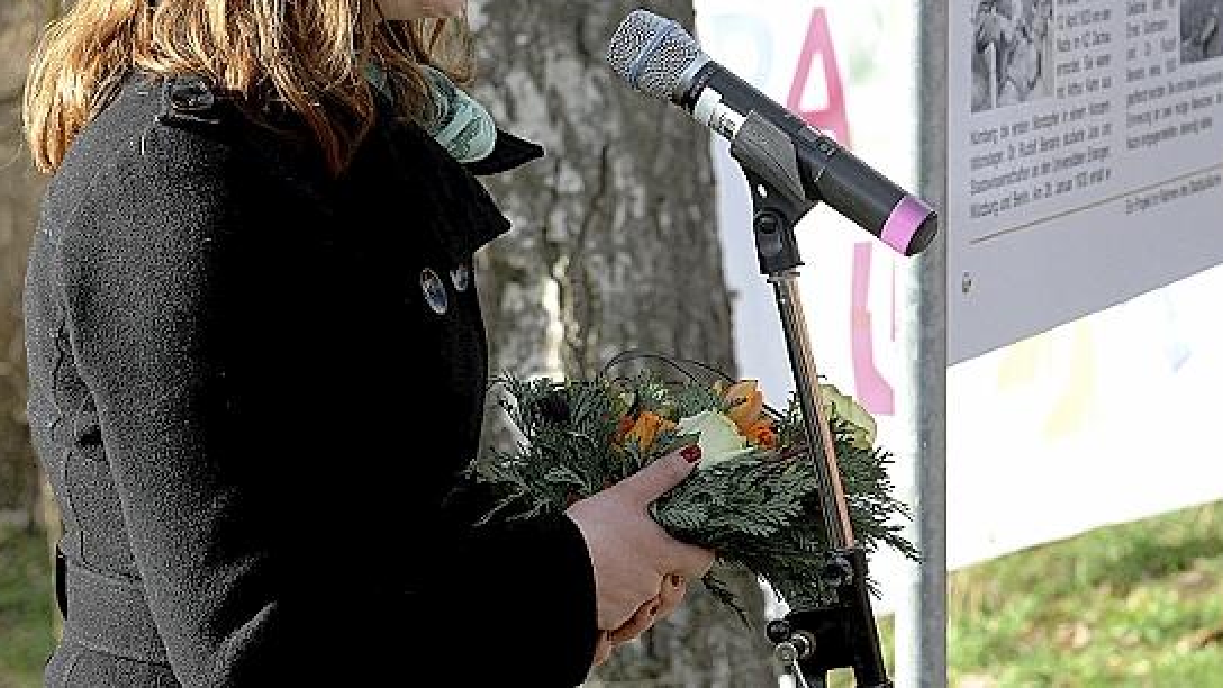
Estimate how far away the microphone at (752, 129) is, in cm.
241.2
